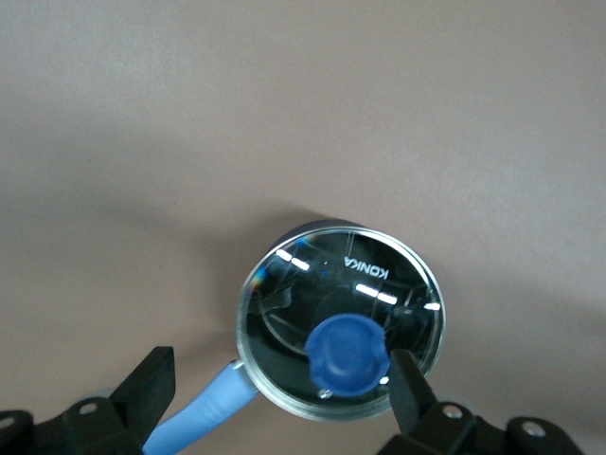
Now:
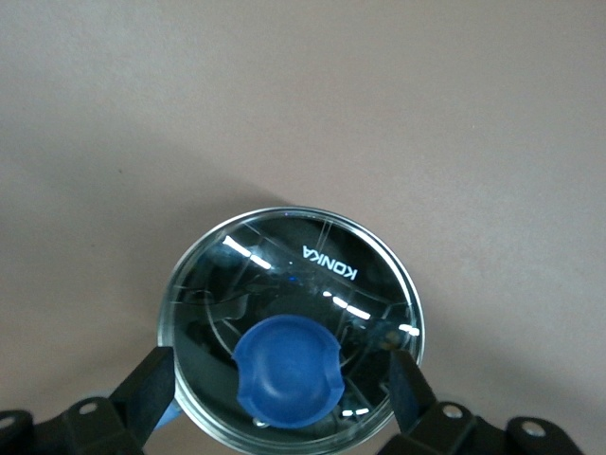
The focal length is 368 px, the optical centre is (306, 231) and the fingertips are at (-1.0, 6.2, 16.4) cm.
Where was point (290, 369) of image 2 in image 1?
[348, 354]
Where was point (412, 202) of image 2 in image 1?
[422, 201]
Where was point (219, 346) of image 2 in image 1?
[271, 336]
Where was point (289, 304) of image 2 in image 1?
[334, 301]
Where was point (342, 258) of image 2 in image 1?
[375, 262]
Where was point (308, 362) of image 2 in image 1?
[360, 347]
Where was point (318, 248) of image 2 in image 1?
[354, 256]
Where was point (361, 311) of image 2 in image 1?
[389, 296]
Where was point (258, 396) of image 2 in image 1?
[326, 375]
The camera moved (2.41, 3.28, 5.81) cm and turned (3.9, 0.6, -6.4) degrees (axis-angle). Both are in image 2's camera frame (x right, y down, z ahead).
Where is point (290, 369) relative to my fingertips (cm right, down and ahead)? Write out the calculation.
Same point in image 1: (348, 354)
Lens distortion: small
Corrected for the turn = (348, 354) rotated by (-3.9, -0.6, 6.4) degrees = (329, 386)
Parallax in x = 329 − 290 = 39 px
Pixels from centre = 329 − 306 = 23 px
Depth = (focal length × move right − pixels from centre × move ahead) ÷ parallax = (368 × 2.41 − 23 × 5.81) ÷ 39 = (886.88 − 133.63) ÷ 39 = 753.25 ÷ 39 = 19.3 cm
Right of the camera = (x − centre x) × depth ÷ focal length = (290 − 306) × 19.3 ÷ 368 = -0.8 cm
Down from the camera = (y − centre y) × depth ÷ focal length = (369 − 231) × 19.3 ÷ 368 = 7.2 cm
From the fingertips = (right, down, depth) − fingertips = (-0.8, 7.2, 19.3) − (-1.0, 6.2, 16.4) = (0.2, 1.0, 2.9) cm
Between the fingers? no
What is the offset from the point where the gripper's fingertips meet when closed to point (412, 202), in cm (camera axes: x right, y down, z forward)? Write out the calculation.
Same point in image 1: (422, 201)
Lens distortion: small
Corrected for the turn = (422, 201) rotated by (-3.9, -0.6, 6.4) degrees = (419, 239)
Parallax in y = 239 − 202 = 37 px
Pixels from centre = 239 − 231 = 8 px
Depth = (focal length × move down − pixels from centre × move ahead) ÷ parallax = (368 × 3.28 − 8 × 5.81) ÷ 37 = (1207.04 − 46.48) ÷ 37 = 1160.56 ÷ 37 = 31.4 cm
Right of the camera = (x − centre x) × depth ÷ focal length = (412 − 306) × 31.4 ÷ 368 = 9.0 cm
Down from the camera = (y − centre y) × depth ÷ focal length = (202 − 231) × 31.4 ÷ 368 = -2.5 cm
From the fingertips = (right, down, depth) − fingertips = (9.0, -2.5, 31.4) − (-1.0, 6.2, 16.4) = (10.0, -8.7, 15.0) cm
Between the fingers? no
